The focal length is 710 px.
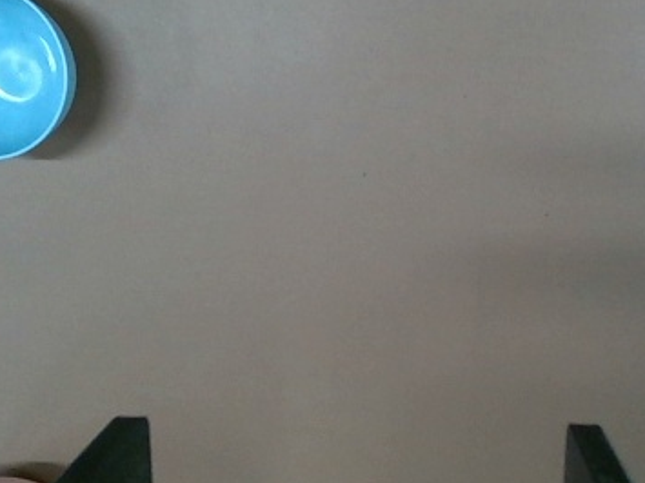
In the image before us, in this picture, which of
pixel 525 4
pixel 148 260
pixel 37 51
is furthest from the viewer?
pixel 148 260

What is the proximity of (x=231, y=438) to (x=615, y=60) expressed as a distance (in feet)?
1.536

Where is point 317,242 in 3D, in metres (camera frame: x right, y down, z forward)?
(-0.003, 0.000, 0.608)

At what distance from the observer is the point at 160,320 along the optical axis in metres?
0.641

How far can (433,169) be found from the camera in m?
0.582

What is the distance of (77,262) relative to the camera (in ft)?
2.092

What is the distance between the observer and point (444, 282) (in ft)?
1.979

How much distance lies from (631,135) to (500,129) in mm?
109

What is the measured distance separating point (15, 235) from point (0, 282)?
0.045m

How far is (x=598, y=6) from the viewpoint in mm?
536

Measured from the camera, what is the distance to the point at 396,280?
0.608m

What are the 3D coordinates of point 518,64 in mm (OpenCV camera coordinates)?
(160, -145, 554)

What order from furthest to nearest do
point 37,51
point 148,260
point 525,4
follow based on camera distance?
point 148,260
point 37,51
point 525,4

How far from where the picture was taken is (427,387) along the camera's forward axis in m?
0.627

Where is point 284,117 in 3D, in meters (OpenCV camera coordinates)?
(-0.031, -0.104, 0.587)

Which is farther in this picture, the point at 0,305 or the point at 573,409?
the point at 0,305

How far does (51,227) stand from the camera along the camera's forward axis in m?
0.633

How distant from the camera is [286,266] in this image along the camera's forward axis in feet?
2.022

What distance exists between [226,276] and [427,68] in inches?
9.75

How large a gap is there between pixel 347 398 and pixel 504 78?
310 mm

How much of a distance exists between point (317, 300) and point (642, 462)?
328 millimetres

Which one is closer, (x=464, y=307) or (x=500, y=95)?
(x=500, y=95)

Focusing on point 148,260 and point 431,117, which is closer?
point 431,117
